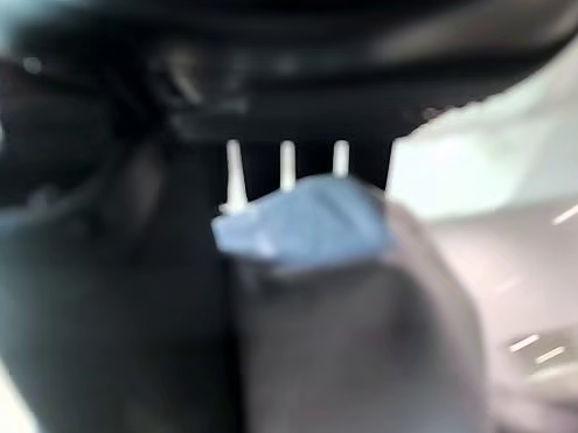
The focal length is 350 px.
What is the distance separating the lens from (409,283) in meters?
0.063

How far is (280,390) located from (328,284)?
2.2 cm

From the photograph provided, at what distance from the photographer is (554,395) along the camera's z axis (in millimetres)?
81

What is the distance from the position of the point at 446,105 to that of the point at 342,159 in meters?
0.027

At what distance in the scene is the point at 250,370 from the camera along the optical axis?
0.065 meters

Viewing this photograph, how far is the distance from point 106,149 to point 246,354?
1.63 inches

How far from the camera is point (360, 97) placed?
0.065m

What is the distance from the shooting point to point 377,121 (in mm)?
70

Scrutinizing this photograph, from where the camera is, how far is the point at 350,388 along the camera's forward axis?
0.063 meters

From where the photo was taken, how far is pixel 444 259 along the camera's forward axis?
7.1 cm

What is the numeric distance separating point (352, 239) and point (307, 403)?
0.031 m

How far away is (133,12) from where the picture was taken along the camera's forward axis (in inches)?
2.10

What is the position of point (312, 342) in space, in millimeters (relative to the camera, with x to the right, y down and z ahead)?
(4, 23, 64)

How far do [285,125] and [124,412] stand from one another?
0.055 meters

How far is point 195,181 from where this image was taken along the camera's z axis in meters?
0.063

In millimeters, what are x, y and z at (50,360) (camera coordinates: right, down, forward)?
(-36, 22, 55)

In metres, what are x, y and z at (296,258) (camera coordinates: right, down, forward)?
(0.001, 0.008, 0.066)

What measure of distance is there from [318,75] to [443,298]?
0.046 m
